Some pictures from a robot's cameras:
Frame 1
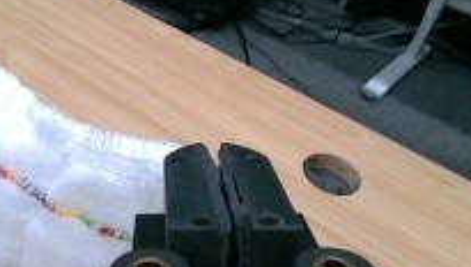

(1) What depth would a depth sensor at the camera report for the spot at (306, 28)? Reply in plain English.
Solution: Estimated at 2.07 m.
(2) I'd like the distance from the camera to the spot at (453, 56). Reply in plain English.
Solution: The spot at (453, 56) sits about 2.10 m away.
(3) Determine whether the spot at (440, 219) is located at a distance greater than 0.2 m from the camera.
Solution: yes
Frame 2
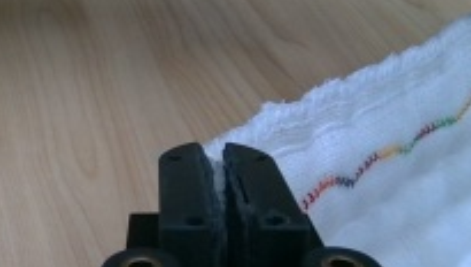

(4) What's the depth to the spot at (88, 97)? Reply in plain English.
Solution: Roughly 0.22 m from the viewpoint.
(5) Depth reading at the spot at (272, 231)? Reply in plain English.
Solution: Maybe 0.08 m.
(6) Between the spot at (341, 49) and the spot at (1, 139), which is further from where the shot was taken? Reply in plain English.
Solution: The spot at (341, 49), it's more distant.
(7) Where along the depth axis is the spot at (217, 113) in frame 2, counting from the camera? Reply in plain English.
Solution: Somewhere near 0.23 m.
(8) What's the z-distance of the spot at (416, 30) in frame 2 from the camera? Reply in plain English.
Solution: Around 0.31 m.
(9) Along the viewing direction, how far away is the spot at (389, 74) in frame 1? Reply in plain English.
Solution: About 1.85 m.
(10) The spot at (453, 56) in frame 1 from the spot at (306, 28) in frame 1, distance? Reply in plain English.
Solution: About 0.59 m apart.
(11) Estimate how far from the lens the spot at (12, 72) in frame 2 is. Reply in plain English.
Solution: Roughly 0.22 m.
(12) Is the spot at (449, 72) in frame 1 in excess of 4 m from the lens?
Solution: no
